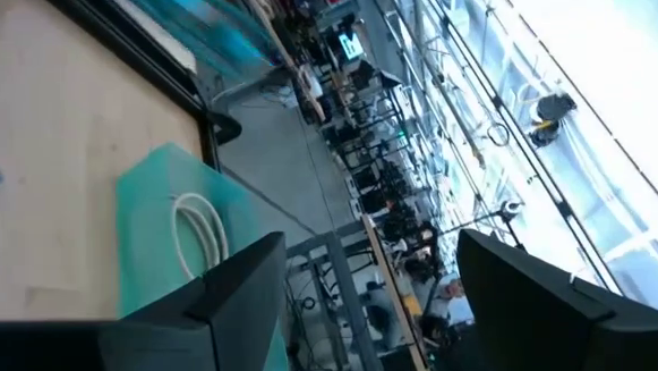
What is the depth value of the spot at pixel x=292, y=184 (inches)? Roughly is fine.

I'd say 166 in.

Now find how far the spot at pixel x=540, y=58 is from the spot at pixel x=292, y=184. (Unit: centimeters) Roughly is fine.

approx 293 cm

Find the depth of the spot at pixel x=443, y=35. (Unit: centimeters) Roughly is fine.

It's about 475 cm away.

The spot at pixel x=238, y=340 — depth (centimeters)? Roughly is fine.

The camera is 7 cm from the spot at pixel x=238, y=340.

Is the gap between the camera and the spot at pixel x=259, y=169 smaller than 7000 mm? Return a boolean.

true

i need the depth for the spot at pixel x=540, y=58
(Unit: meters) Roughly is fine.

Close to 3.64 m.

